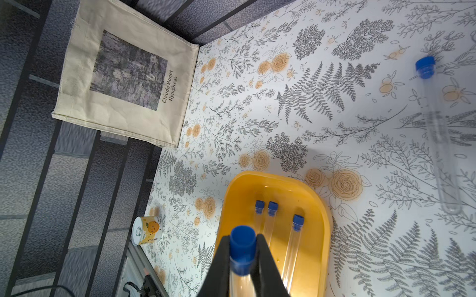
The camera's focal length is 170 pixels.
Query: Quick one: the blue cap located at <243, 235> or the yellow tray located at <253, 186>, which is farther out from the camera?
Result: The yellow tray.
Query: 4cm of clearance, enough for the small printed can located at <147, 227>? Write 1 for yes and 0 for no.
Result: 0
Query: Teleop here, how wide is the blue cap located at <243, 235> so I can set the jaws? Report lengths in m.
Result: About 0.013m.
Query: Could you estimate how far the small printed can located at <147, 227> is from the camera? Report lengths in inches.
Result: About 19.3in.
